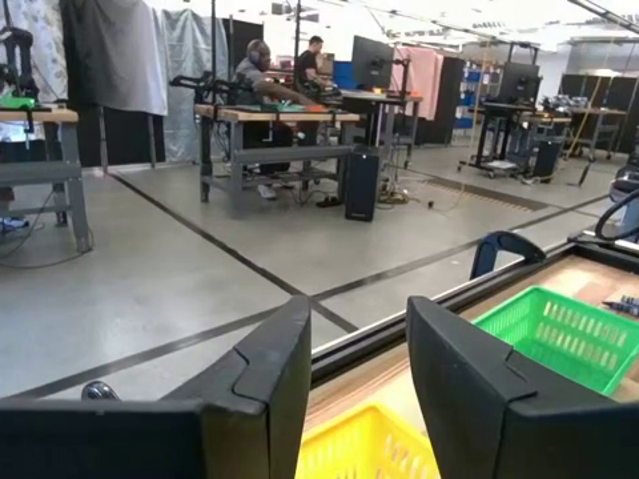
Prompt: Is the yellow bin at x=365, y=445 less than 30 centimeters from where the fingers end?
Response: yes

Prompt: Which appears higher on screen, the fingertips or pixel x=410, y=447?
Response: the fingertips

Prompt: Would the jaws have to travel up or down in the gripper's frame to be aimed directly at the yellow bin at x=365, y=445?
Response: down

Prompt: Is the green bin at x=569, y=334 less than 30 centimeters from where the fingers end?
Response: no

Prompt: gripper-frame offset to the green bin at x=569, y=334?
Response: 23.8 centimeters to the right, 18.1 centimeters down, 28.3 centimeters forward

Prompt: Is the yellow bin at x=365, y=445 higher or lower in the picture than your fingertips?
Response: lower

